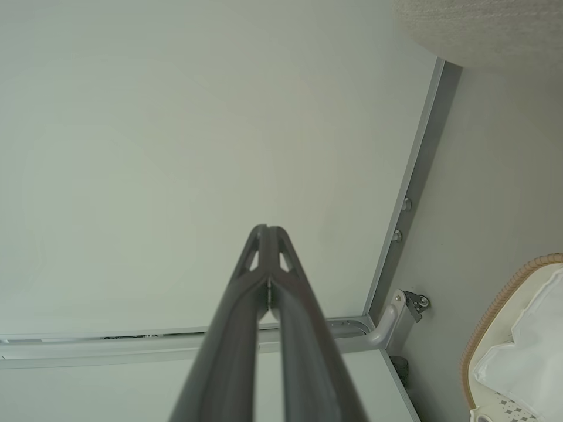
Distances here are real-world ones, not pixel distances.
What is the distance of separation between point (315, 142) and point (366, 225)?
0.28 meters

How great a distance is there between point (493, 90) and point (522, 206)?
0.742 ft

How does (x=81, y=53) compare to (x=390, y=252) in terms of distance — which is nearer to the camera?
(x=81, y=53)

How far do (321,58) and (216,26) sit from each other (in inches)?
8.22

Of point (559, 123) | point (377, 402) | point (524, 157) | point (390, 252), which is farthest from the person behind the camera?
point (390, 252)

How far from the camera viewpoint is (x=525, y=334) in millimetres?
407

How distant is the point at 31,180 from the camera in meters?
0.58

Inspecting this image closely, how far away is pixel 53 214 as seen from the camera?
624 millimetres

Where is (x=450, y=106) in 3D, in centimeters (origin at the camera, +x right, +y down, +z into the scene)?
(38.5, -23.9, 67.7)

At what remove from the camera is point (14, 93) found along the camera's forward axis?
0.50m

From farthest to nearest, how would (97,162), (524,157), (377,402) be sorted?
(377,402)
(97,162)
(524,157)

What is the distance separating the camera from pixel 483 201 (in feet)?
1.95

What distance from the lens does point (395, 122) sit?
656mm

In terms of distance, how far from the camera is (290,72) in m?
0.57

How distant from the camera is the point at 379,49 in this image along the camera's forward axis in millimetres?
576

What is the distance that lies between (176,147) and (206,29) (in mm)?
239

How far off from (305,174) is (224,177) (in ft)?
0.63

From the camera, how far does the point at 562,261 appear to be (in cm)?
31.5

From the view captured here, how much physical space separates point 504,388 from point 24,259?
1.02m

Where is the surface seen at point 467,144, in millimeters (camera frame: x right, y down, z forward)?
(392, -141, 632)

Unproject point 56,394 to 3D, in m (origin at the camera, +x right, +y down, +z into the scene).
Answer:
(-0.548, 0.450, 0.638)

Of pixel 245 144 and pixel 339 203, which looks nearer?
pixel 245 144
